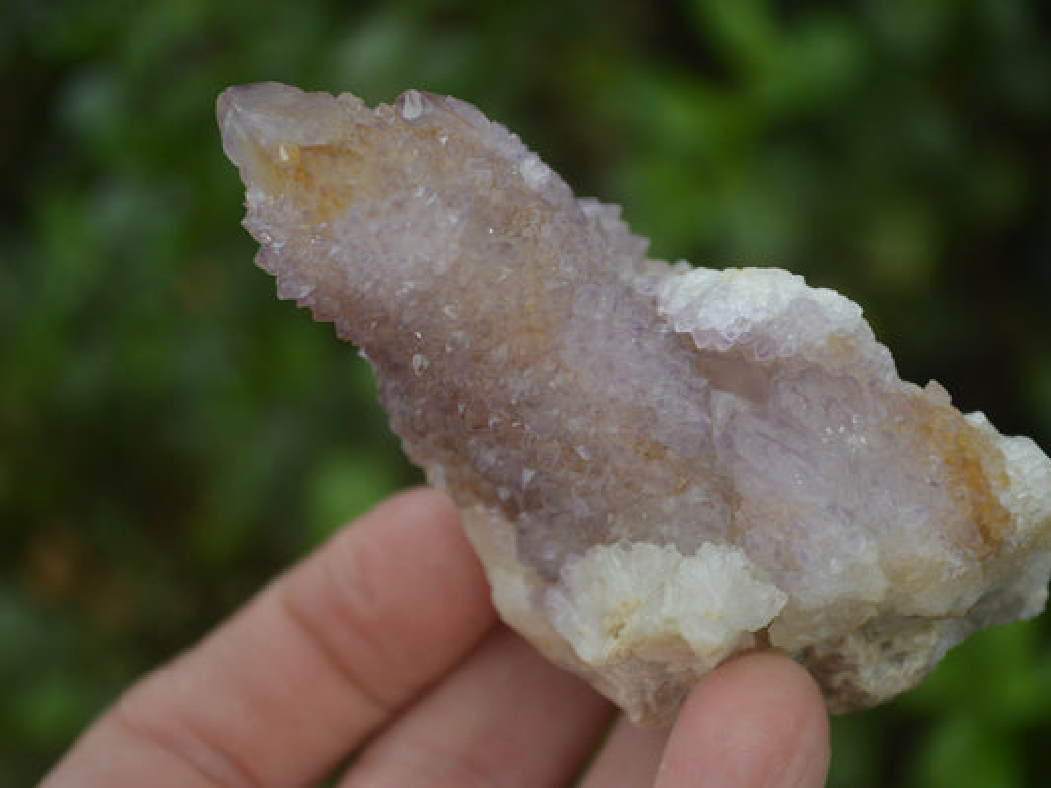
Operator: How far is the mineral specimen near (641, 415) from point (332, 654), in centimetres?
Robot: That's roughly 6.0 cm.
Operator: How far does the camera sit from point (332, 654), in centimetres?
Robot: About 22.6 cm from the camera.
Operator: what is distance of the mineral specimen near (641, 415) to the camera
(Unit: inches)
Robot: 7.4 in.
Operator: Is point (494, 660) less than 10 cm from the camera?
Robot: No
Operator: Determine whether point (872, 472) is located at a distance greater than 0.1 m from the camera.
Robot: Yes
